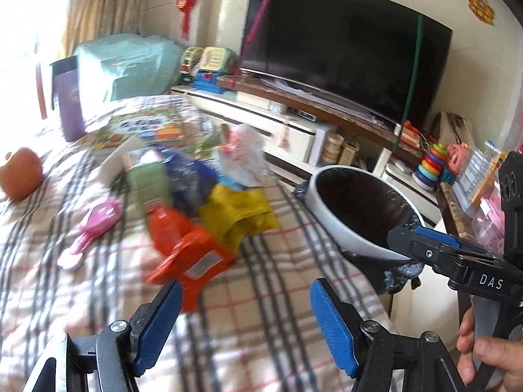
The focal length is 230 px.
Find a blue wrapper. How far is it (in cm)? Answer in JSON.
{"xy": [190, 180], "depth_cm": 22.7}
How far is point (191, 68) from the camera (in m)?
1.409
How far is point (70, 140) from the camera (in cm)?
37.3
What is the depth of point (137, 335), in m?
0.069
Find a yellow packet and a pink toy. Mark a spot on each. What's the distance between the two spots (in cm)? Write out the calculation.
Yellow packet: at (236, 213), depth ≈ 20.4 cm
Pink toy: at (89, 228), depth ≈ 20.9 cm
Gap in the image plane ≈ 16.5 cm
Depth gap = 20.9 - 20.4 = 0.5 cm
Straight-line distance = √(gap in the image plane² + depth gap²) = √(16.5² + 0.5²) = 16.5 cm
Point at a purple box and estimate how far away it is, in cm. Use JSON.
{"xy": [67, 99], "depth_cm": 31.4}
